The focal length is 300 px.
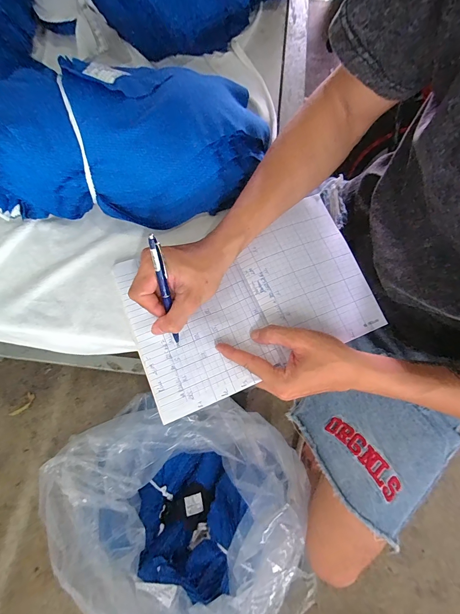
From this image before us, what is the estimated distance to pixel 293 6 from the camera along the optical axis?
0.579 metres

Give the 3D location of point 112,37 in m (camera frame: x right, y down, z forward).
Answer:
(-0.195, -0.444, 0.504)

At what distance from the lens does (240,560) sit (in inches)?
18.13

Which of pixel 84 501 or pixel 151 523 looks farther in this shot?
pixel 151 523

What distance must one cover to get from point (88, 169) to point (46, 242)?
0.127 meters

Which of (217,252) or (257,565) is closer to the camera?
(217,252)

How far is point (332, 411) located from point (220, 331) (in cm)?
24.2

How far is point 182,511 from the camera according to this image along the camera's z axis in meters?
0.737

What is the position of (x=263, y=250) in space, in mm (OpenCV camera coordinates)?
(44, -74, 400)

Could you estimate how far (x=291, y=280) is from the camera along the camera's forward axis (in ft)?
1.276

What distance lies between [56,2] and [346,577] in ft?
3.165

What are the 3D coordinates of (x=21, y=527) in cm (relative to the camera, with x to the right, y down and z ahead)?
(-60.1, 63.7, 87.0)

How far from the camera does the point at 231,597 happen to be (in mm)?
428

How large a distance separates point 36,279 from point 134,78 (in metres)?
0.267

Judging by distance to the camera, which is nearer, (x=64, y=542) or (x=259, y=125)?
(x=259, y=125)

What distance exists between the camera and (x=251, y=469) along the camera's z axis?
2.242ft

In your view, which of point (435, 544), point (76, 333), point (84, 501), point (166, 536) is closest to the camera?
point (76, 333)

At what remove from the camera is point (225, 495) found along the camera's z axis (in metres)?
0.707

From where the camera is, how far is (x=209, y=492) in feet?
2.399

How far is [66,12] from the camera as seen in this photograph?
47.8cm

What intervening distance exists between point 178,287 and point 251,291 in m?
0.100

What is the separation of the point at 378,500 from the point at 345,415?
114 millimetres

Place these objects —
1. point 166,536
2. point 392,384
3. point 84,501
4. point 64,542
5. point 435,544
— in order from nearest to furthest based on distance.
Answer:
point 392,384 → point 64,542 → point 84,501 → point 166,536 → point 435,544
